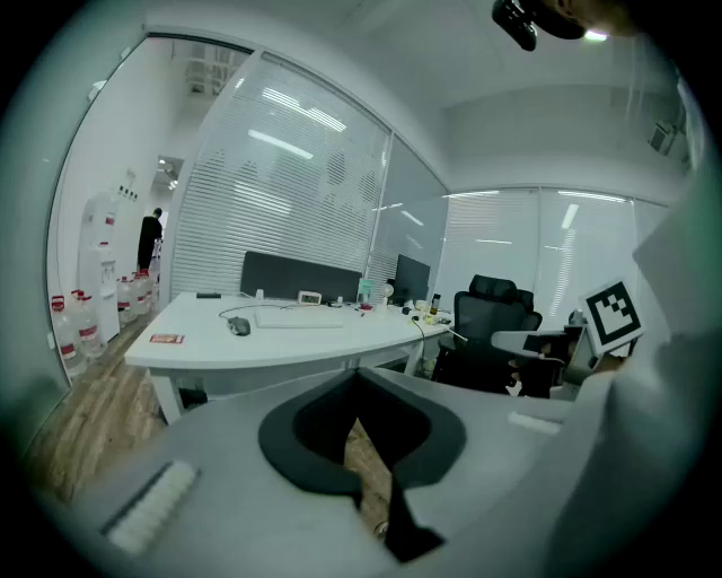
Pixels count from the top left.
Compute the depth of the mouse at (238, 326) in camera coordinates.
About 43.8 centimeters.
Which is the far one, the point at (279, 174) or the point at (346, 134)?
Looks like the point at (346, 134).
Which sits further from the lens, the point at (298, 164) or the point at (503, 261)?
The point at (503, 261).
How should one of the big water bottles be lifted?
Grip it firmly and keep it upright.
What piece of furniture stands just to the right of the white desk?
It is a black office chair.
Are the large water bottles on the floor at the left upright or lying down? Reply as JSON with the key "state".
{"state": "upright"}
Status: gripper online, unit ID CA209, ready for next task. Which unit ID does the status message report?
CA209
